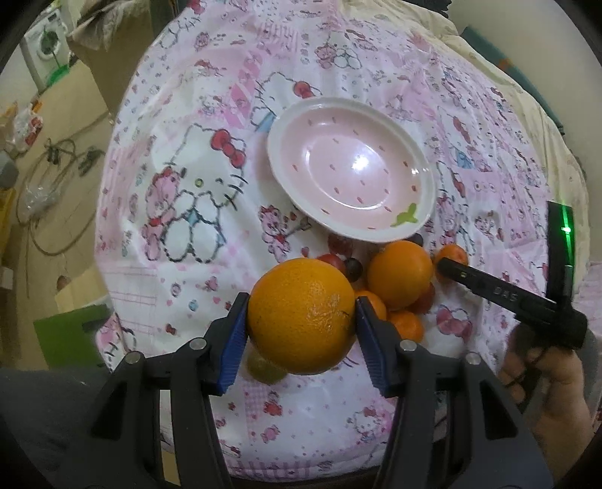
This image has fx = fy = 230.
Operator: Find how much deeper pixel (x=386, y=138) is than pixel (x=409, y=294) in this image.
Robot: About 9.4 cm.
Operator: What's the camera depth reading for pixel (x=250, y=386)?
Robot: About 15.3 cm.
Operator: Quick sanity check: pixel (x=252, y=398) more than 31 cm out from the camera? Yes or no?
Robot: No.
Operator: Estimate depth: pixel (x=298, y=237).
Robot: About 21.0 cm.
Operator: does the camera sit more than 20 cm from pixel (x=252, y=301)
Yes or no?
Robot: No.
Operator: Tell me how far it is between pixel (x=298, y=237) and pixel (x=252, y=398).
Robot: About 14.6 cm.
